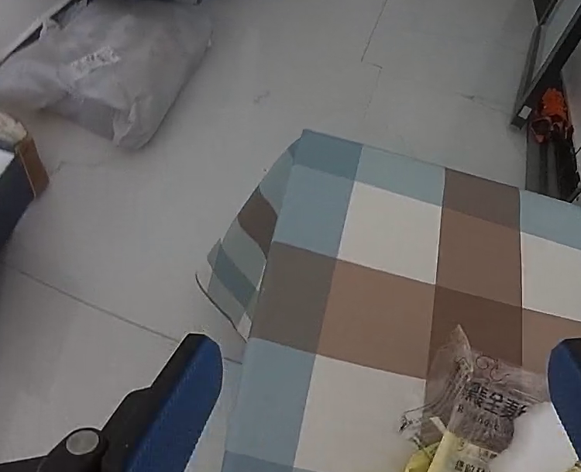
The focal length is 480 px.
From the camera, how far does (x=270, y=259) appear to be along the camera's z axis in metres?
0.28

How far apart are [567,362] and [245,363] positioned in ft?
0.59

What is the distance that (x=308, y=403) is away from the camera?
0.24 m

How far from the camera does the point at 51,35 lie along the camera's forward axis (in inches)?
32.21

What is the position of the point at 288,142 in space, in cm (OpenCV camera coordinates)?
(-0.6, -18.0, 91.1)

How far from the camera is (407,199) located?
316 mm

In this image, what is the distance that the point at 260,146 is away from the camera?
892 millimetres

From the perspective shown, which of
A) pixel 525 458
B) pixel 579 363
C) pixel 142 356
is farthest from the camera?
pixel 142 356

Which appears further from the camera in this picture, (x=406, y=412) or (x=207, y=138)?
(x=207, y=138)

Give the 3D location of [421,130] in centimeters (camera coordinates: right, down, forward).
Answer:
(28.1, -22.9, 99.0)

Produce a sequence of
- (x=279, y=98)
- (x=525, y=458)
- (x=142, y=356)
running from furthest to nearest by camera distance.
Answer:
(x=279, y=98) → (x=142, y=356) → (x=525, y=458)

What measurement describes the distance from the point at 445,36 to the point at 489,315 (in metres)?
1.18

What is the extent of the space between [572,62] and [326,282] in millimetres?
1135

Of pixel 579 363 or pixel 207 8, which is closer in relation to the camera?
pixel 579 363

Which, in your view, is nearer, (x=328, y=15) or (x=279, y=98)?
(x=279, y=98)

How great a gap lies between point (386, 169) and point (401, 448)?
0.617 feet

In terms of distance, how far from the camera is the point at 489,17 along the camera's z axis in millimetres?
1358

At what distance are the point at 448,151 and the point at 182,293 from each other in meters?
0.62

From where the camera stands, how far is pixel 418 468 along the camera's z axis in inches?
8.42

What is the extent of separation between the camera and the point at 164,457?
0.267 ft

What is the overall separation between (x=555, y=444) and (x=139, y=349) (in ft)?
1.93

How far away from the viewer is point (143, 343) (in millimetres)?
663

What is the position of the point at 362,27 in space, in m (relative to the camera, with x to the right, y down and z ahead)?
(0.178, -0.556, 1.180)
